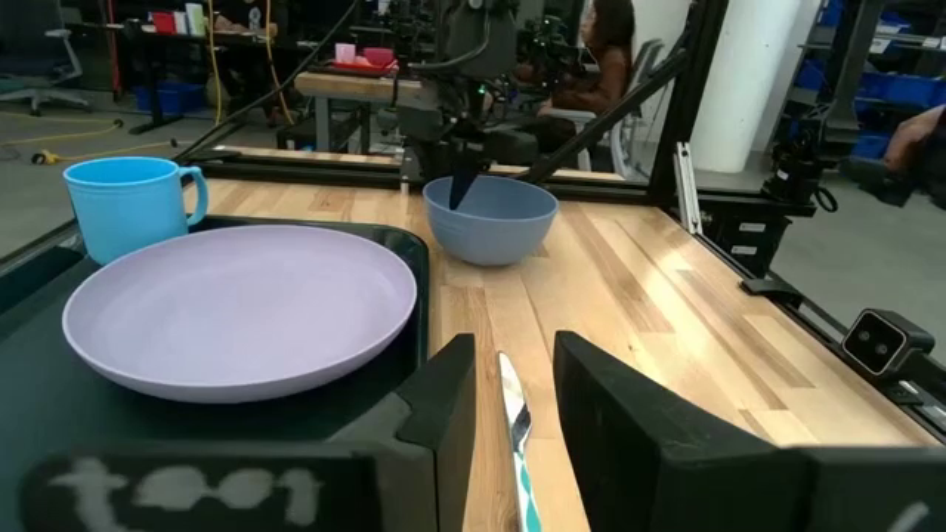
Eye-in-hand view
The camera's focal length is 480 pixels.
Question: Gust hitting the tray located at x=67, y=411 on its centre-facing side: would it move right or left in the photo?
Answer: Left.

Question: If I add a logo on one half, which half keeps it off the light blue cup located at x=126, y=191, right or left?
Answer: Right.

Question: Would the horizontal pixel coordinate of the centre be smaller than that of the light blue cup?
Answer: No.

